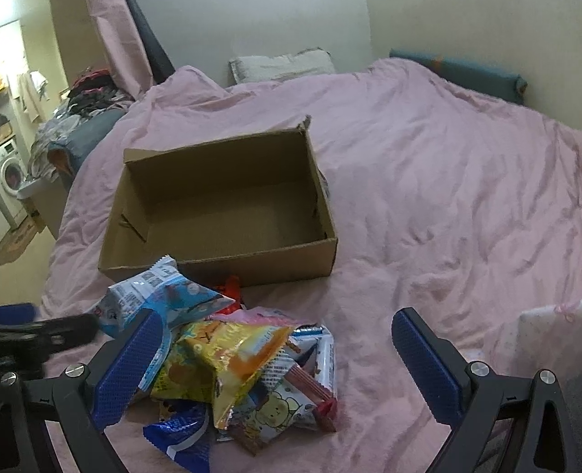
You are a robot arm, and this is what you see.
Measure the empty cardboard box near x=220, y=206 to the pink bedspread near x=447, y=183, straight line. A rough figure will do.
roughly 40 centimeters
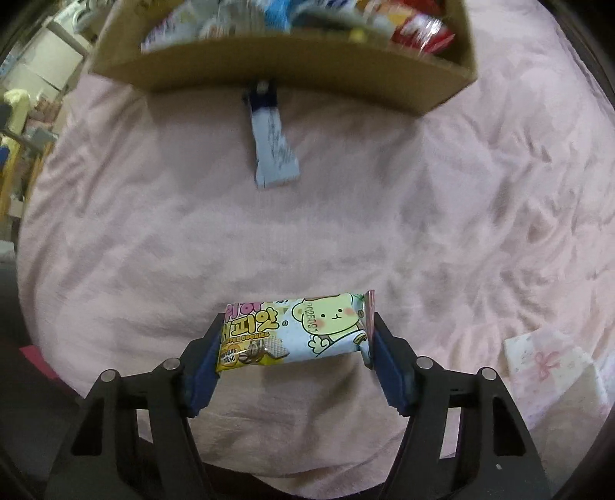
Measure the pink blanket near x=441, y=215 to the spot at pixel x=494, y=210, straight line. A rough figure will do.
roughly 5 centimeters
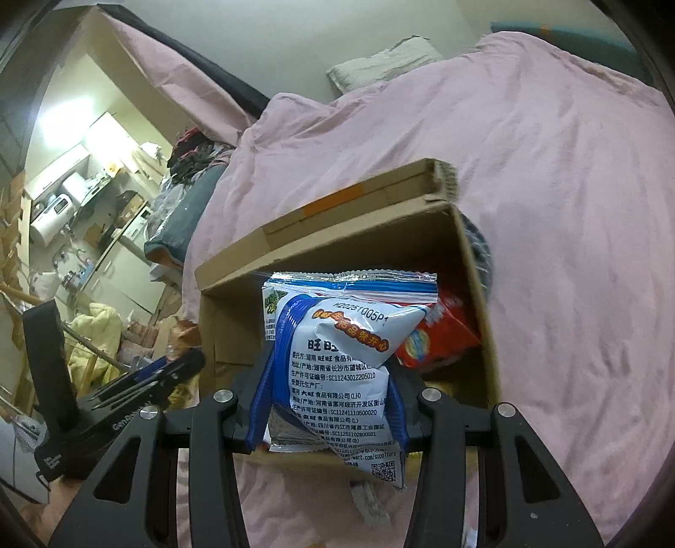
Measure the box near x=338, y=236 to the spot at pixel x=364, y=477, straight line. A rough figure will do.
roughly 23 centimeters
